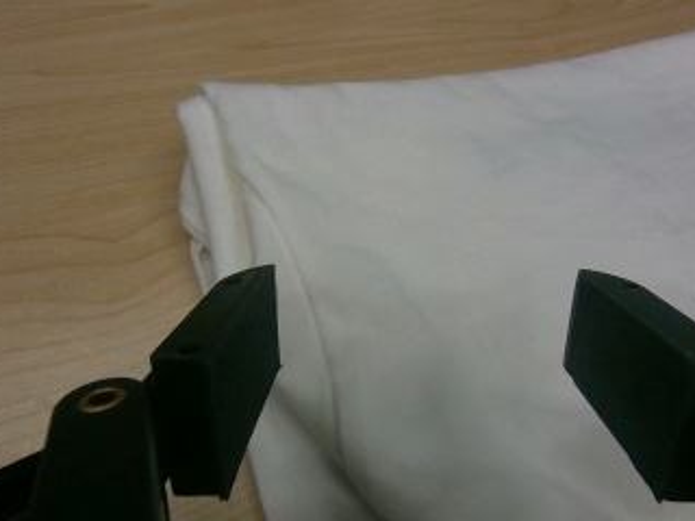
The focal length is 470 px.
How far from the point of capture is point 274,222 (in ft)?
0.551

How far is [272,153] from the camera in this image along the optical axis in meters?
0.183

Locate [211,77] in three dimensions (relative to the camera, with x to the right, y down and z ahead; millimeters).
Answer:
(-64, -87, 226)

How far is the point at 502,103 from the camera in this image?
221 mm

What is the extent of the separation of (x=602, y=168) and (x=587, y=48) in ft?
0.357

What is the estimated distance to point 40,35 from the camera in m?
0.239

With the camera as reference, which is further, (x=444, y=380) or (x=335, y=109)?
(x=335, y=109)

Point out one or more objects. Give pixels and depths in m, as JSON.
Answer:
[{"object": "shirt", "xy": [522, 196], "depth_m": 0.187}]

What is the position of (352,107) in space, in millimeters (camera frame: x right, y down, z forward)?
(3, -69, 213)

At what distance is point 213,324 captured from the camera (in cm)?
7.4

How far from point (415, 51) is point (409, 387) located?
0.189 meters

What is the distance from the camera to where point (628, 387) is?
0.075m

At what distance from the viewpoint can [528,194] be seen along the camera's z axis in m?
0.188

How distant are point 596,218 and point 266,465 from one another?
0.151 meters

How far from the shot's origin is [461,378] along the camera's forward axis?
0.460 ft

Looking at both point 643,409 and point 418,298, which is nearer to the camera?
point 643,409

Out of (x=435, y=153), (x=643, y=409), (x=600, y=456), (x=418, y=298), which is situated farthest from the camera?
(x=435, y=153)

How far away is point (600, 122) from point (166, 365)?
225 mm
